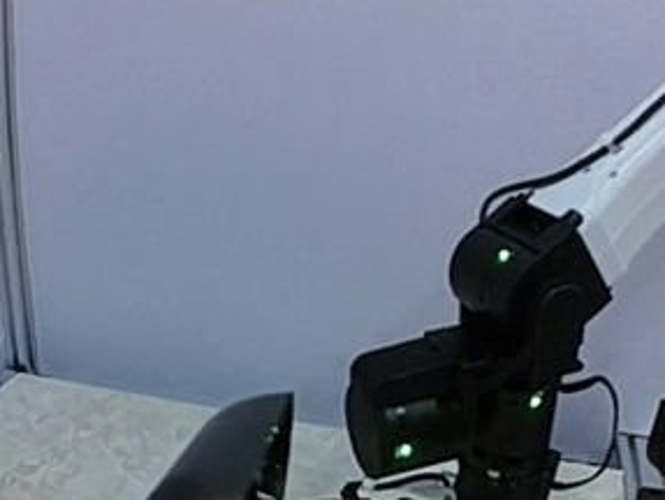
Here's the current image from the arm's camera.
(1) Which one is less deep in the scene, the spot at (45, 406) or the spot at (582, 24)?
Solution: spot at (582, 24)
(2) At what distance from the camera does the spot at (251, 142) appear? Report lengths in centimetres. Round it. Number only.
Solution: 82
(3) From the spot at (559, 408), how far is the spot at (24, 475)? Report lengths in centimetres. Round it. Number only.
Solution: 56
